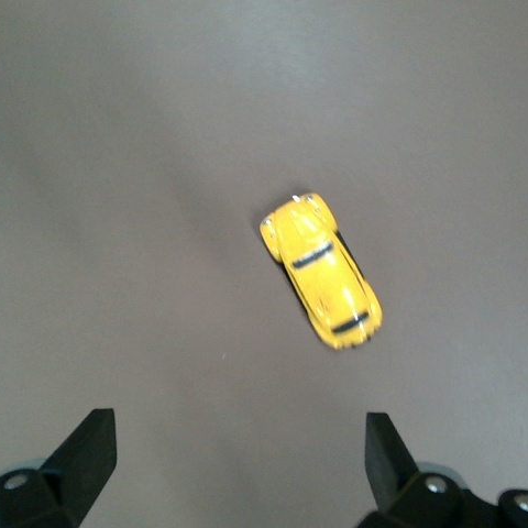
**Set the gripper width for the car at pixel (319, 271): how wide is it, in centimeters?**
4.1 cm

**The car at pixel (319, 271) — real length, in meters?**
0.104 m

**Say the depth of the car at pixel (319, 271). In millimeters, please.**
265 mm

